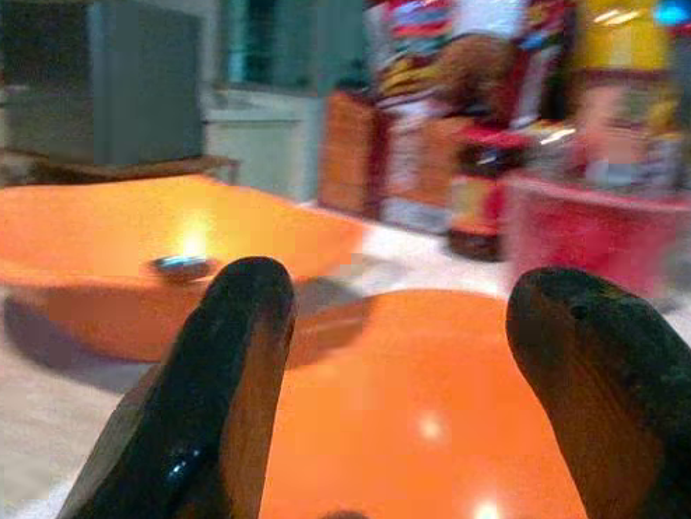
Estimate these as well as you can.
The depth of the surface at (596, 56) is 47.4 centimetres.
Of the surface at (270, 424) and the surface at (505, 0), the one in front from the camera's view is the surface at (270, 424).
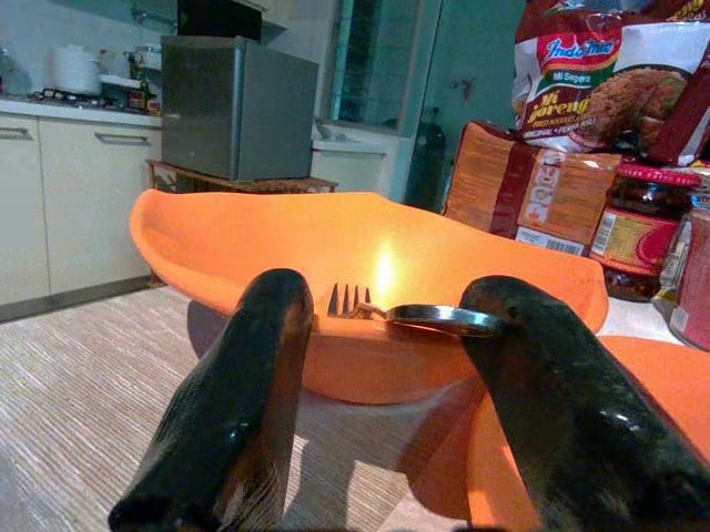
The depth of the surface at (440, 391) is 19.0 centimetres.
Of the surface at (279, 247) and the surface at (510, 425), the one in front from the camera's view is the surface at (510, 425).
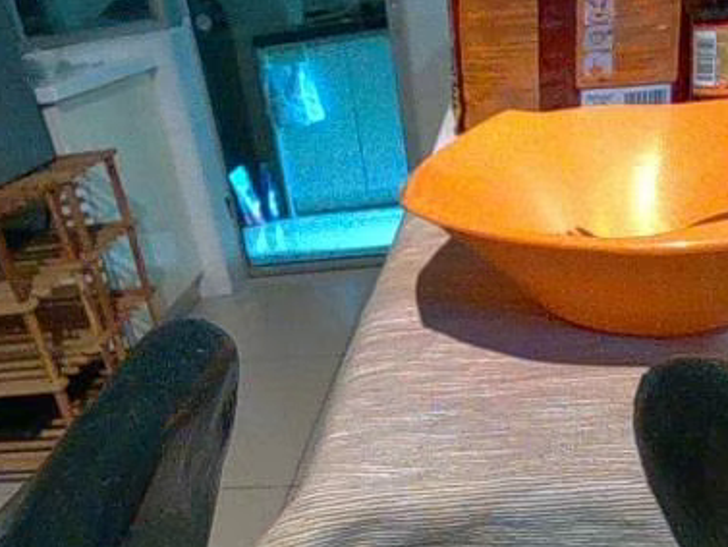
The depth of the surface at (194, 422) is 8.3 centimetres.
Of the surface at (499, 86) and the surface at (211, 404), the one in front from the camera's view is the surface at (211, 404).
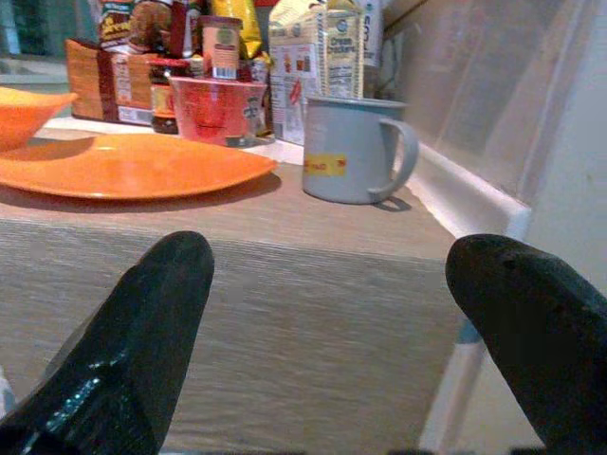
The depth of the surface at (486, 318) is 8.8 centimetres.
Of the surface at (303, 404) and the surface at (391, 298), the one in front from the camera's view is the surface at (391, 298).
